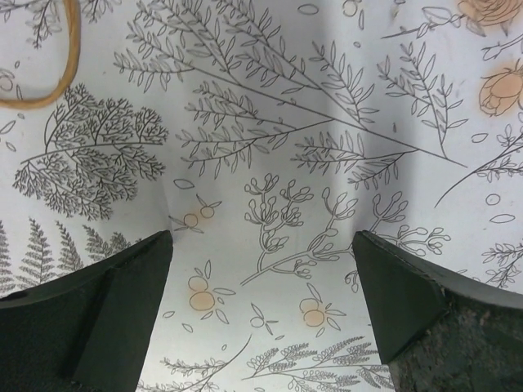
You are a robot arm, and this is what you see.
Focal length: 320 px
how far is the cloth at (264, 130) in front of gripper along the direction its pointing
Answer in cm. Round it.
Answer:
3 cm
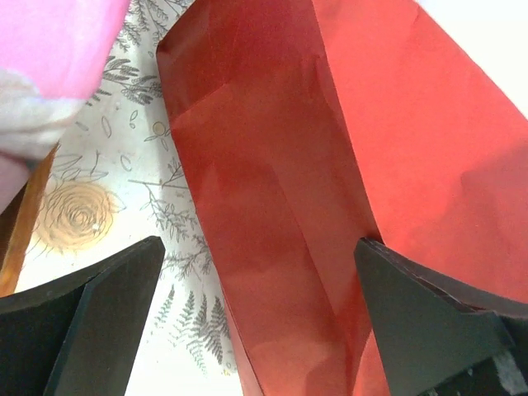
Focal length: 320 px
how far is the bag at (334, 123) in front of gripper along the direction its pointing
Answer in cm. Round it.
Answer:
3 cm
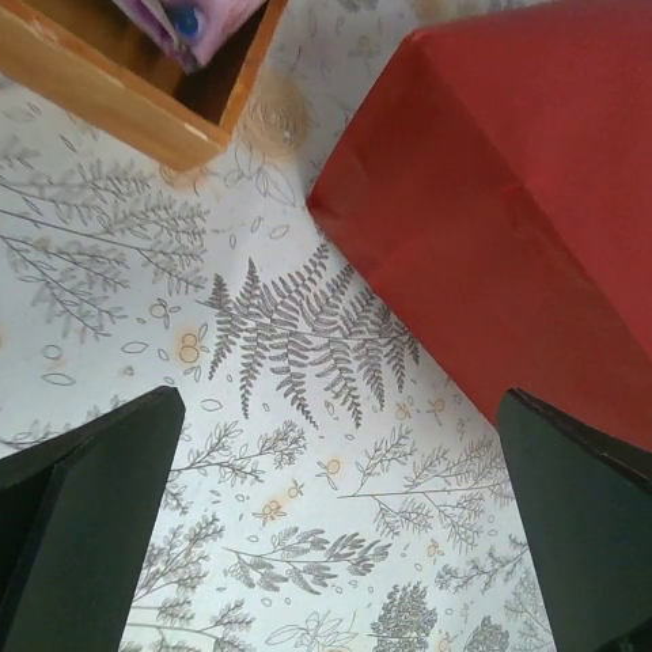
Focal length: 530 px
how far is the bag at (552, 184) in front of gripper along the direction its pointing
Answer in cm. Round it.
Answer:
6 cm
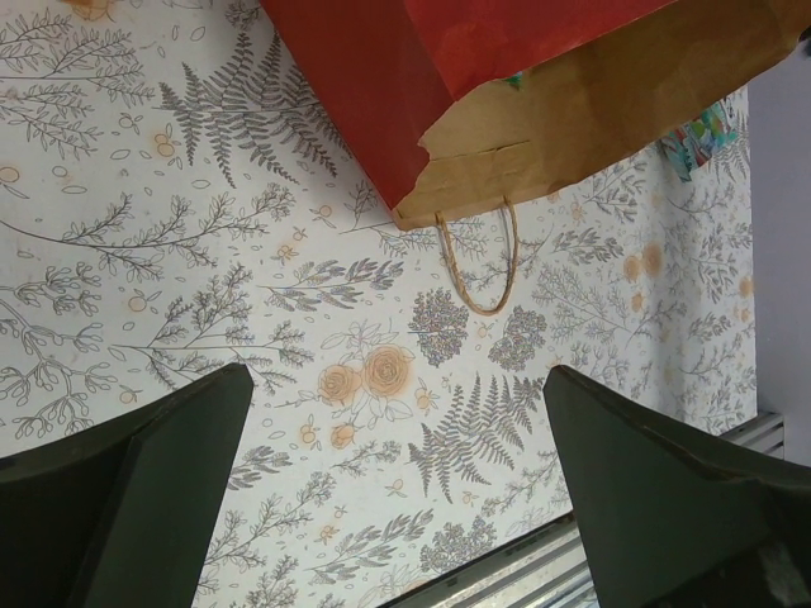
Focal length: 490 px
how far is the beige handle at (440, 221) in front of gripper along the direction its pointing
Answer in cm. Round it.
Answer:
23 cm
